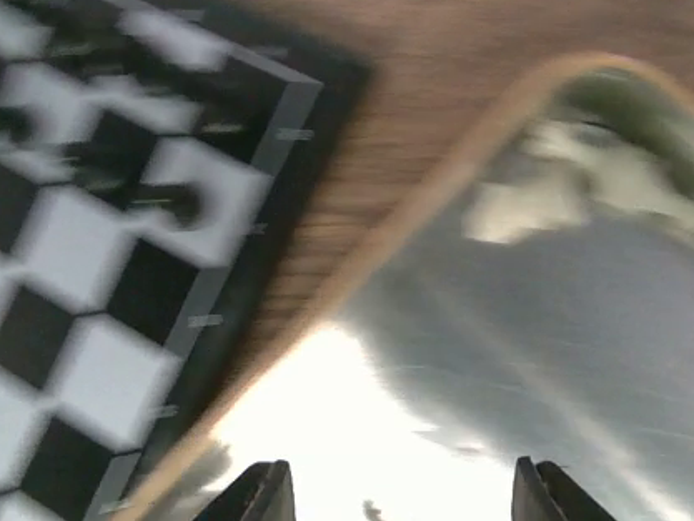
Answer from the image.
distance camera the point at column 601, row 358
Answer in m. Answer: Roughly 0.19 metres from the viewpoint.
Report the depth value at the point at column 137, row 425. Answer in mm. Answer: The point at column 137, row 425 sits about 206 millimetres away.
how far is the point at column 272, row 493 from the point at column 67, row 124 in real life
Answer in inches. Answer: About 7 inches.
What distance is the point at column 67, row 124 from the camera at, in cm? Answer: 22 centimetres.
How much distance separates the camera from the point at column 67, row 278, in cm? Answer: The depth is 22 centimetres.
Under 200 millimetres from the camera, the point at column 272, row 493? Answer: yes
